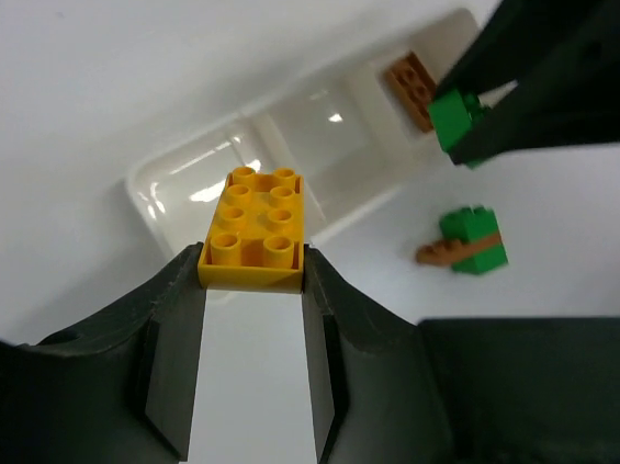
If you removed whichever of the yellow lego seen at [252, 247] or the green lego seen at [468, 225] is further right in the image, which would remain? the yellow lego
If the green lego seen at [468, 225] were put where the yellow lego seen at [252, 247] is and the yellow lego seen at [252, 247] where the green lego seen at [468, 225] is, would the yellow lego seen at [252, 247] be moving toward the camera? no
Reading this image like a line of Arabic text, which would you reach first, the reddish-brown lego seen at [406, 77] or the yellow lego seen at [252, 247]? the reddish-brown lego
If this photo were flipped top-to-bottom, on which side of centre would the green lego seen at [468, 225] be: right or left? right
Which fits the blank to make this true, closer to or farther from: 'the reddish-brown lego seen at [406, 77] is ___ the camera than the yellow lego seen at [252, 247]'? farther from
